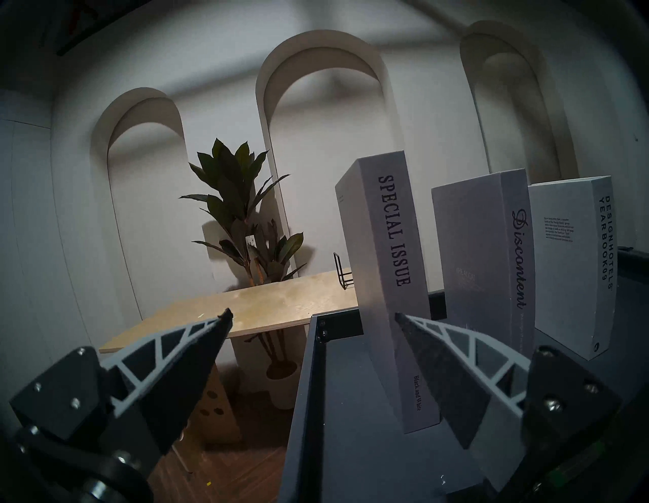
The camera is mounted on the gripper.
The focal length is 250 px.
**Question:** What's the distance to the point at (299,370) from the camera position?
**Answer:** Maybe 1.374 m.

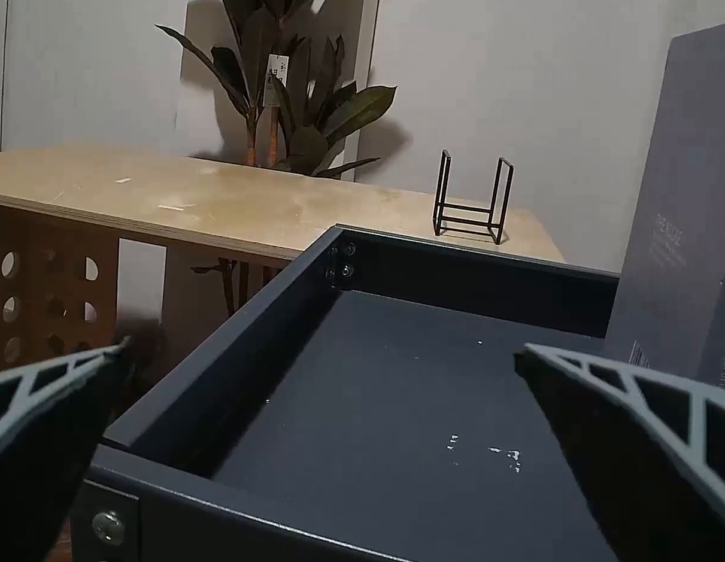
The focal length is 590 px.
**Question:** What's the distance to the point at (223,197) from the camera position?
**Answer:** Maybe 1.090 m.

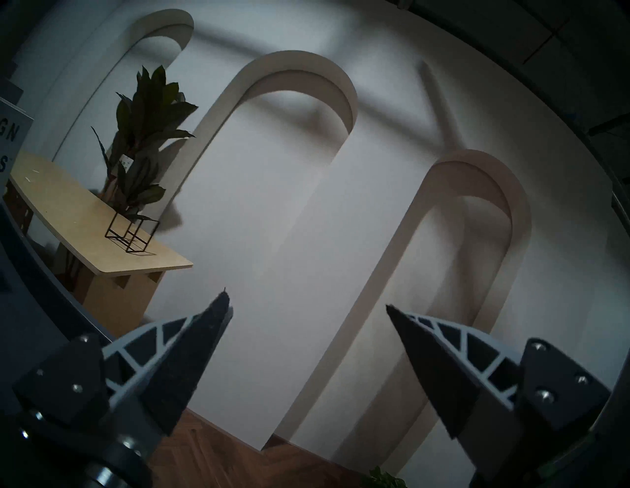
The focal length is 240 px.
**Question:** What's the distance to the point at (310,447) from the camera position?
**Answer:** Maybe 1.360 m.

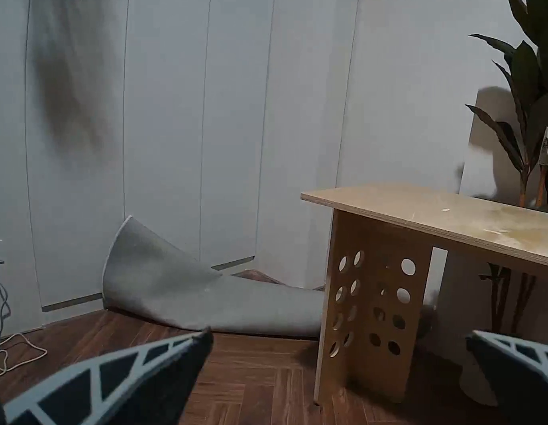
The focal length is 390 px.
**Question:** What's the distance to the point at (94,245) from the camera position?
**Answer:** Maybe 1.766 m.

